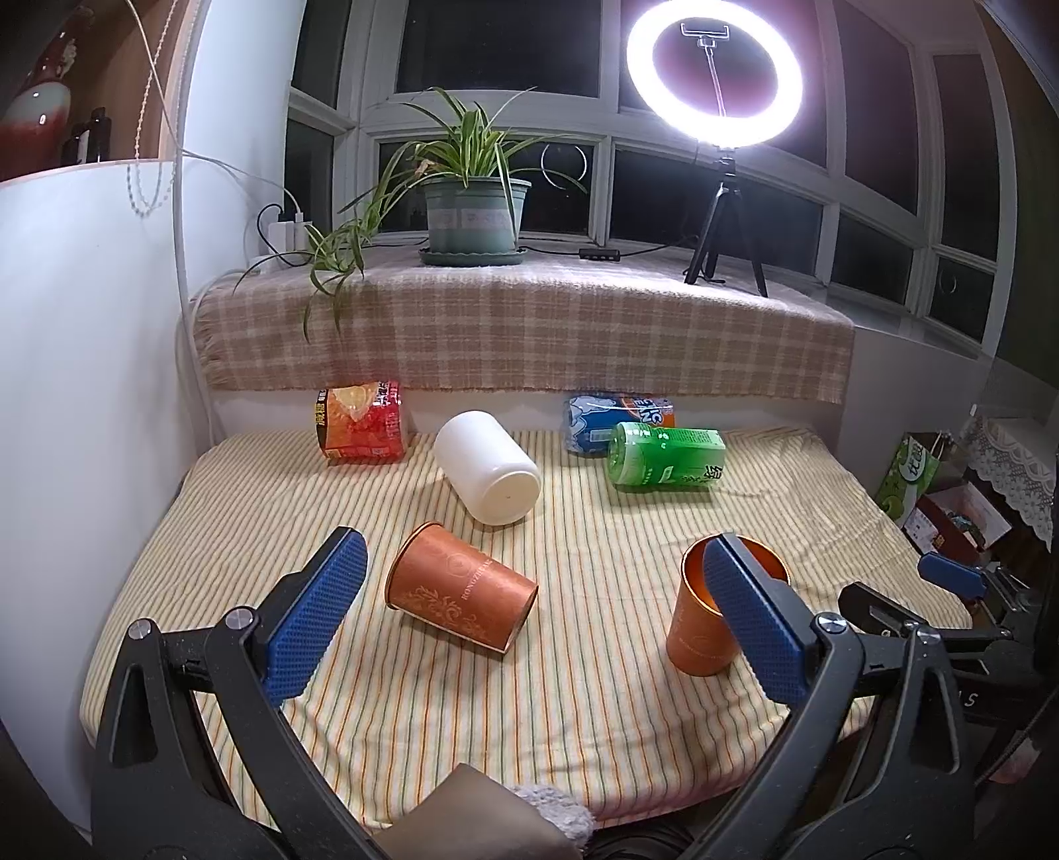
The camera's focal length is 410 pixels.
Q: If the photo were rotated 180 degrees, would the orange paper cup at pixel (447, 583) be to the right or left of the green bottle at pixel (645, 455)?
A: right
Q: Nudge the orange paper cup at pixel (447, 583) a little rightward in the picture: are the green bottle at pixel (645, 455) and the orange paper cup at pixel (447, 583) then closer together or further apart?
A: closer together
